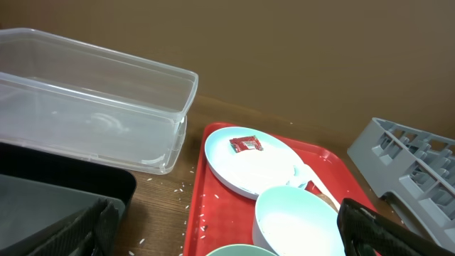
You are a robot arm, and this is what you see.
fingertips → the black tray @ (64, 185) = 261 millimeters
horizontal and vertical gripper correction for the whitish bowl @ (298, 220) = 95 millimeters to the right; 173 millimeters down
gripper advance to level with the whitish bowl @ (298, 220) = 151 millimeters
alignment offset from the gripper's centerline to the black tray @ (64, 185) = 192 millimeters to the left; 106 millimeters down
